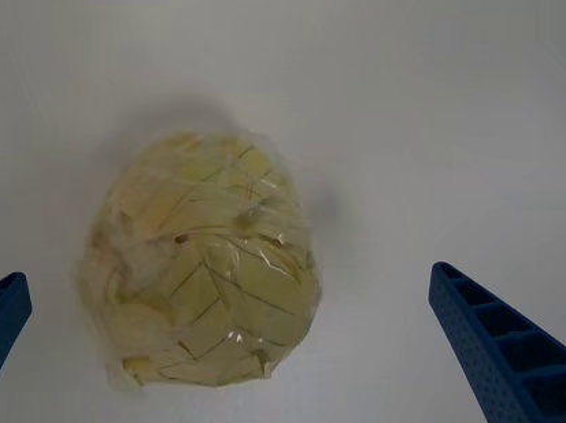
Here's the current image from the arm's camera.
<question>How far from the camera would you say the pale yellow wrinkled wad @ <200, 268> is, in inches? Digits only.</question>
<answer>4.6</answer>
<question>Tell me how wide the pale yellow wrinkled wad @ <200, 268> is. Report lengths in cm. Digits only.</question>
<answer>6.0</answer>
